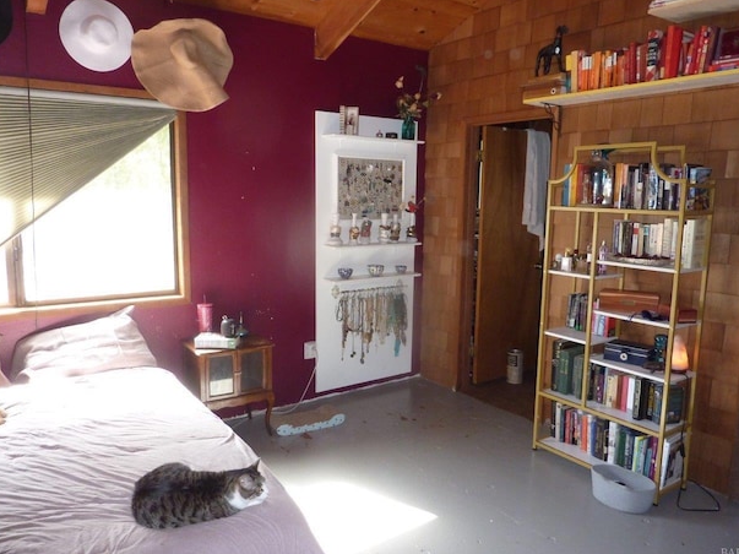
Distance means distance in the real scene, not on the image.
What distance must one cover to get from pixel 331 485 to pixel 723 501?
1938 millimetres

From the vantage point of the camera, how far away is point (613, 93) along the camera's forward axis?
302 cm

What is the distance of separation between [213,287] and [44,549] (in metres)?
2.21

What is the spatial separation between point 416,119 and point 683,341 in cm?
240

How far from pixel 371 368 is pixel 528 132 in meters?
2.23

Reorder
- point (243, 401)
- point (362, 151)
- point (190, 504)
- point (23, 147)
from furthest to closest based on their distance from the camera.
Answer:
point (362, 151), point (243, 401), point (23, 147), point (190, 504)

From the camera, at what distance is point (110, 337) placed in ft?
10.1

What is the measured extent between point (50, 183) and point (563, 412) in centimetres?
303

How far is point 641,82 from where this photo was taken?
2805 millimetres

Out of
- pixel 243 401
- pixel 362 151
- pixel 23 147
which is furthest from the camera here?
pixel 362 151

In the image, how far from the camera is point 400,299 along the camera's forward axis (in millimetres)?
4445

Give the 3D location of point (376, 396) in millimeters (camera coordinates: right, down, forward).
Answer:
(55, 886, 4244)

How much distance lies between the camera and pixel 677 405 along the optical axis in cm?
278

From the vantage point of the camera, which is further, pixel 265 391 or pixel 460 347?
pixel 460 347

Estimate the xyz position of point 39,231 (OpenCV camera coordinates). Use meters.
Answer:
(-1.77, -0.25, 3.11)

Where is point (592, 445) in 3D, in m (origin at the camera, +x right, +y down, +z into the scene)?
(1.22, 0.92, 3.12)

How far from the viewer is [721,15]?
8.92 ft

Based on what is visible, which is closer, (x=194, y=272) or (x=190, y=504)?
(x=190, y=504)

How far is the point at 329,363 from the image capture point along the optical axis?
4.18 metres

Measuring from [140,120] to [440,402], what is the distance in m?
2.69

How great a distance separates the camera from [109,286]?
3.37m

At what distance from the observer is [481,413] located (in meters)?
3.95
